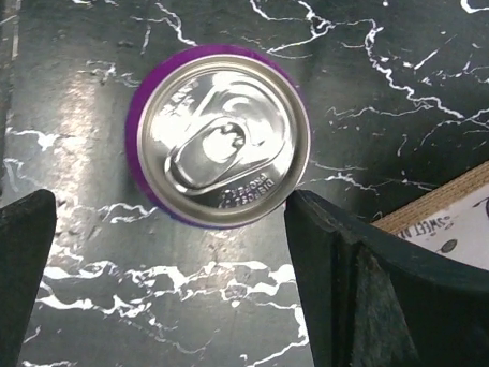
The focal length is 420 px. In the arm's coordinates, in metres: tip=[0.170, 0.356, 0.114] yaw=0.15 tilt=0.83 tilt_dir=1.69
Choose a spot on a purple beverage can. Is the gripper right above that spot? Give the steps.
Purple beverage can: at (218, 129)
Going straight down, the gripper lands at: (170, 197)
Offset right in the picture: about 0.014 m
Offset up in the picture: about 0.024 m
Picture right, in the arm's axes = (cos(yaw), sin(yaw)) = (cos(0.15), sin(0.15)) = (0.989, 0.149)
Picture up, in the arm's axes = (-sin(yaw), cos(yaw)) = (-0.149, 0.989)
Move = offset right * picture right + offset up * picture up = 0.014 * (0.989, 0.149) + 0.024 * (-0.149, 0.989) = (0.010, 0.026) m
Target = tip + move = (0.170, 0.356) + (0.010, 0.026) = (0.180, 0.382) m
Distance to move = sqrt(0.010^2 + 0.026^2) = 0.028 m
Lined up (within 0.02 m)? 0.028 >= 0.02, so no
